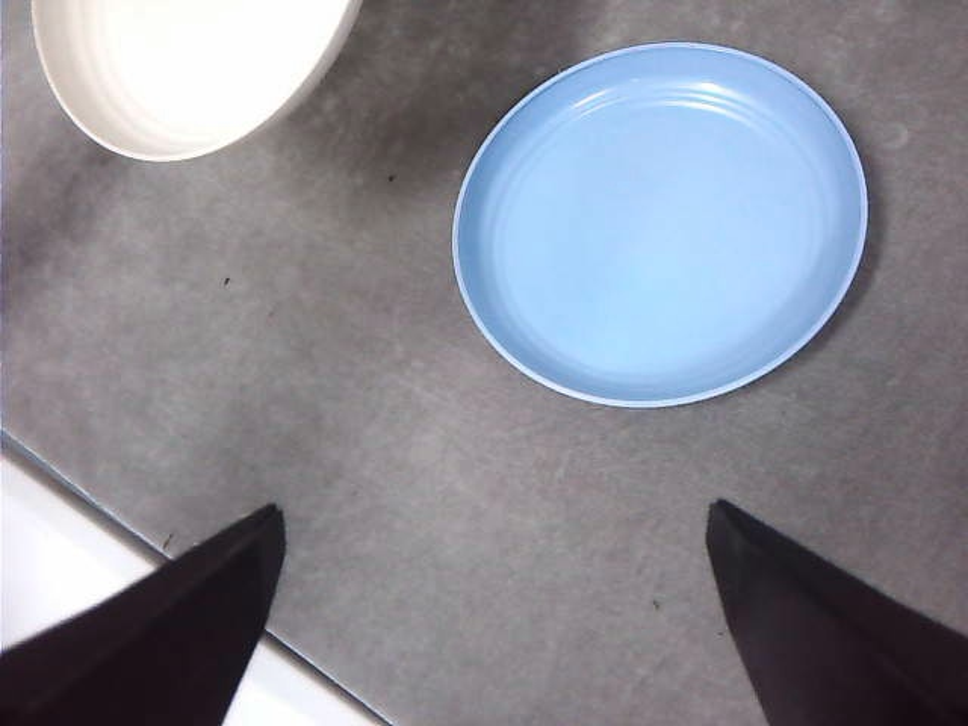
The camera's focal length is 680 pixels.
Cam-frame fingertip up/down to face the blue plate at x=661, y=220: up
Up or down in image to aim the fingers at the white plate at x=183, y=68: up
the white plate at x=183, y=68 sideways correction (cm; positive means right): -16.5
